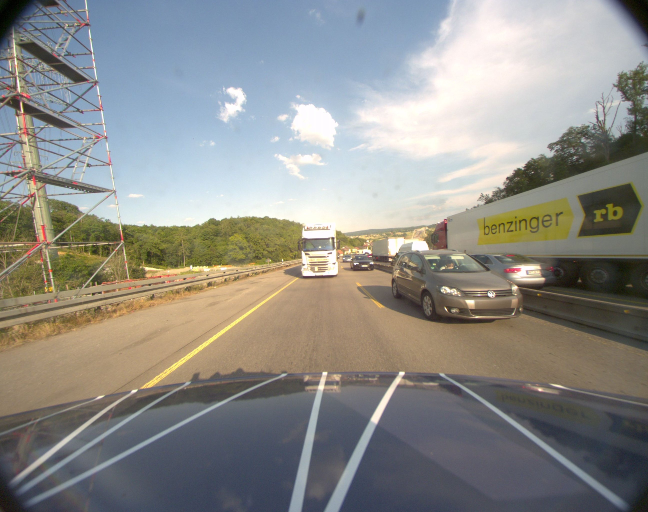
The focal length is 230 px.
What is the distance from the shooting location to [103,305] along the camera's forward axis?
623 centimetres

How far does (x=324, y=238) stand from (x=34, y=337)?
12228mm

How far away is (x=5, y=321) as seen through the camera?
4304 millimetres

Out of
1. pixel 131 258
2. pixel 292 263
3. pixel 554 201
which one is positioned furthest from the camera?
pixel 131 258

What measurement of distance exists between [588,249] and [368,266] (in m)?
15.0

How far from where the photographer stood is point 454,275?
19.9ft

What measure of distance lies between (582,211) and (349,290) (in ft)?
28.2

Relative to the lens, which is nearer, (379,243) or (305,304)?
(305,304)

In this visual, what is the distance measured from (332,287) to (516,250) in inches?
340

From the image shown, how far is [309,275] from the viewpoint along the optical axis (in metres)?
15.1

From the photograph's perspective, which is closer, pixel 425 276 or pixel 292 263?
pixel 425 276

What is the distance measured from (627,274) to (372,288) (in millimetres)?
7920

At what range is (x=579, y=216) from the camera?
7729 mm

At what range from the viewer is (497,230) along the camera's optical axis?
11399 millimetres

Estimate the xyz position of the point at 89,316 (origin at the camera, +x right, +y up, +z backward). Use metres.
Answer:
(-6.38, -1.57, -6.17)

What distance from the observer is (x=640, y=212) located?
20.3 feet

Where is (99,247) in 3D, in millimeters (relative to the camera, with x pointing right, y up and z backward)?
(-8789, 421, -8866)

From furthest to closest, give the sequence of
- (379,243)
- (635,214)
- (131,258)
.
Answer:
1. (131,258)
2. (379,243)
3. (635,214)

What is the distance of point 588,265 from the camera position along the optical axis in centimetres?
752

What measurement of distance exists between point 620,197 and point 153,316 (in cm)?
1417

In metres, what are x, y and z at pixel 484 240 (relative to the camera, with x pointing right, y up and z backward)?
(8.74, 1.01, -12.50)

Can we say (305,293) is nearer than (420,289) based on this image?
No

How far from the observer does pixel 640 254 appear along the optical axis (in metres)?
6.21
